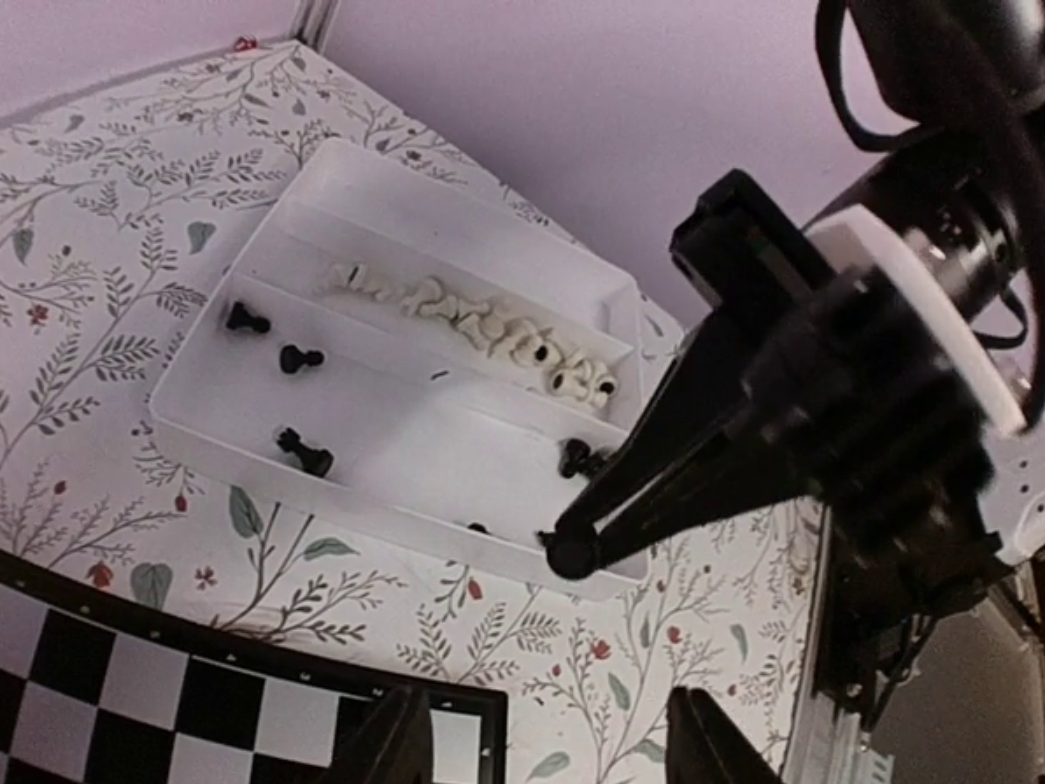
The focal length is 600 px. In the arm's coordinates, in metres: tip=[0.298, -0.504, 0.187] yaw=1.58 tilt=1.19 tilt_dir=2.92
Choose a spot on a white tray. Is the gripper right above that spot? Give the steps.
White tray: at (437, 451)
Where the gripper would land: (346, 764)
Gap right in the image ≈ 0.026 m
Gap up in the image ≈ 0.172 m
Image right, in the arm's axes = (cos(yaw), sin(yaw)) = (cos(1.58), sin(1.58)) = (-0.009, 1.000)
Image up, in the arm's axes = (-sin(yaw), cos(yaw)) = (-1.000, -0.009)
Move = gap right × image right + gap up × image up = 0.026 × (-0.009, 1.000) + 0.172 × (-1.000, -0.009) = (-0.172, 0.024) m
Target = tip + move = (0.298, -0.504) + (-0.172, 0.024) = (0.126, -0.480) m
Length of the move = √((-0.172)² + 0.024²) = 0.174 m
Lined up (within 0.02 m)? 0.174 ≥ 0.02, so no
